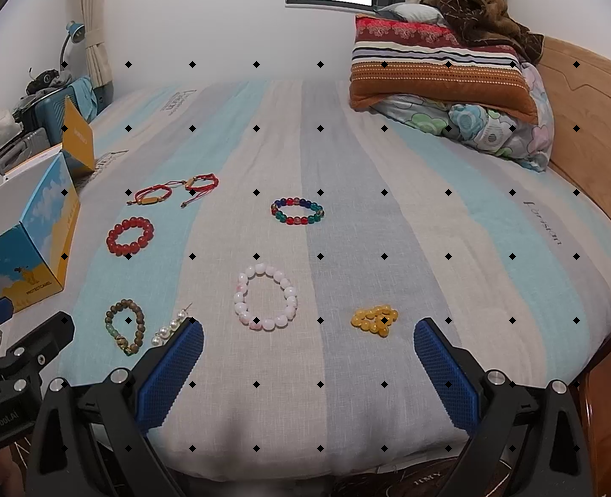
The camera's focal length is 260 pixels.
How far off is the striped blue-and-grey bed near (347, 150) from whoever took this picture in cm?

54.3

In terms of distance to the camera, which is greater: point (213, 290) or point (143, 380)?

point (213, 290)

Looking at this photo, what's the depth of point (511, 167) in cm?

59.0

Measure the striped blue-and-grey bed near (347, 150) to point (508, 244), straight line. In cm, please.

38.1

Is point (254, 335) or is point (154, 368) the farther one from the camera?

point (254, 335)

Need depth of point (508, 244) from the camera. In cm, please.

33.0

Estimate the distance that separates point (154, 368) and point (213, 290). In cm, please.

19.5

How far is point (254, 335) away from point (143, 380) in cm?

17.0

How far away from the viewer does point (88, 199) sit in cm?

37.7

